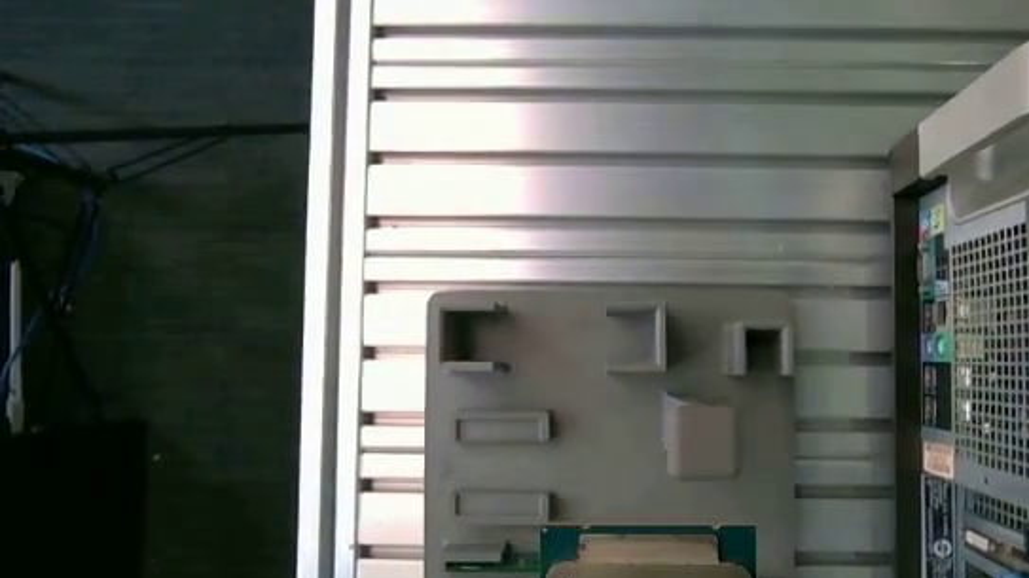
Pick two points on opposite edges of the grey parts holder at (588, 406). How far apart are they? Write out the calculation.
Physical size ~ 21.8 cm
Opposite edges: (424, 466), (794, 459)
Size in pixels = sqrt((794 - 424)**2 + (466 - 459)**2) = 370 px
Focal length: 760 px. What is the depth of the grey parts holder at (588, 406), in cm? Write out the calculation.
Depth = focal length * physical size / size in pixels = 760 * 21.8 / 370 = 44.8 cm
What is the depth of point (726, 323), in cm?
44.7
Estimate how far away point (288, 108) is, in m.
1.33
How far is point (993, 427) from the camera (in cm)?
34.9
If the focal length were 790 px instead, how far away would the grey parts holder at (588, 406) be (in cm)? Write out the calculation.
Depth = focal length * physical size / size in pixels = 790 * 21.8 / 370 = 46.5 cm
